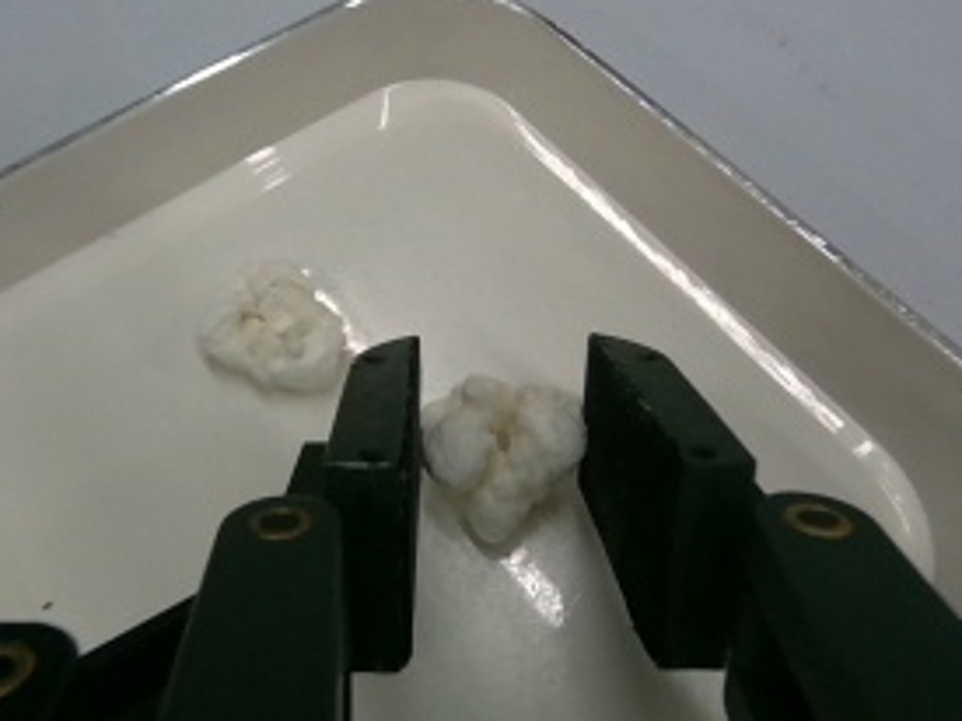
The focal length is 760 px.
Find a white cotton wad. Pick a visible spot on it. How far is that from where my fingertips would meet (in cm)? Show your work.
Where the fingertips would meet: pixel (499, 393), depth ~ 11.2 cm
White cotton wad: pixel (505, 432), depth ~ 10.6 cm
Ahead = object depth - fingertip depth = 10.6 - 11.2 = -0.6 cm
Right of the fingertips ~ 0.0 cm
Down from the fingertips ~ 0.5 cm
Total distance = sqrt(ahead**2 + right**2 + down**2) = sqrt((-0.6)**2 + 0.0**2 + 0.5**2) = 0.8 cm
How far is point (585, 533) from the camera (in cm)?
11.1
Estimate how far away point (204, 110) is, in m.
0.14
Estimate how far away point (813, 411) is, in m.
0.12
